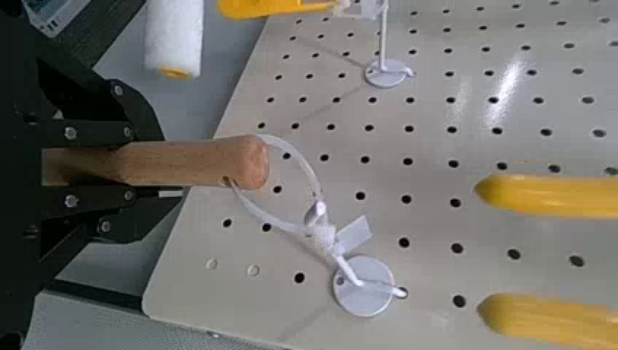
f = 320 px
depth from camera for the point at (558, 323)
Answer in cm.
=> 8.2 cm
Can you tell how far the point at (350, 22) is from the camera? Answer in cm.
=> 31.2 cm
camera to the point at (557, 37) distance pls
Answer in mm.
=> 250 mm
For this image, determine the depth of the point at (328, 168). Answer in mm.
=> 224 mm
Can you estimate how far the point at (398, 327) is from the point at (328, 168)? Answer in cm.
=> 10.9 cm
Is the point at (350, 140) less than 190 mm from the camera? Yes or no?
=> No
